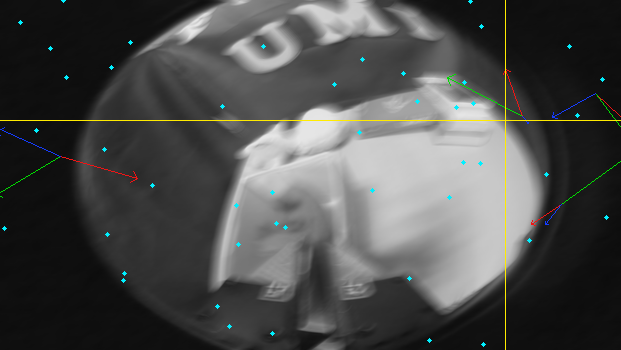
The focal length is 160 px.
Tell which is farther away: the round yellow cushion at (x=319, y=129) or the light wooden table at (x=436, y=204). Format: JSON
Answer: {"result": "round yellow cushion"}
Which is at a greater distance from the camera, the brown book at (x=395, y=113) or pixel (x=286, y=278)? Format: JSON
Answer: {"result": "brown book at (x=395, y=113)"}
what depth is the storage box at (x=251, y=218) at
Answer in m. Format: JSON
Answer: {"result_m": 0.290}
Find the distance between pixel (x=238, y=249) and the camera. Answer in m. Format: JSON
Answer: {"result_m": 0.232}
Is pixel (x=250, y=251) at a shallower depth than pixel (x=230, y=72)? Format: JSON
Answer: {"result": true}
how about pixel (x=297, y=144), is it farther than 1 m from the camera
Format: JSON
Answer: {"result": false}
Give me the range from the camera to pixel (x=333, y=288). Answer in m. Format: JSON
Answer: {"result_m": 0.070}
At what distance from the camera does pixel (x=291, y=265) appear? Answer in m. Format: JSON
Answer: {"result_m": 0.097}
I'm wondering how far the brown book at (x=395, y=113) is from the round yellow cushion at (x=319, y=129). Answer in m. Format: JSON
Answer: {"result_m": 0.232}
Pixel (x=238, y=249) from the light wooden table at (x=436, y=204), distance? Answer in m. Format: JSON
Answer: {"result_m": 0.406}
